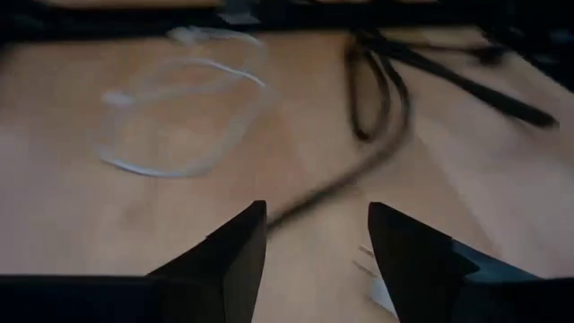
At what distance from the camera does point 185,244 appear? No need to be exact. Roughly 21 centimeters.
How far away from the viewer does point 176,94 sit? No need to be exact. Roughly 33 centimeters.
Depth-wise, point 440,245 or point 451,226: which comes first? Point 440,245.
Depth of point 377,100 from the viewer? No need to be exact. Roughly 34 centimeters.
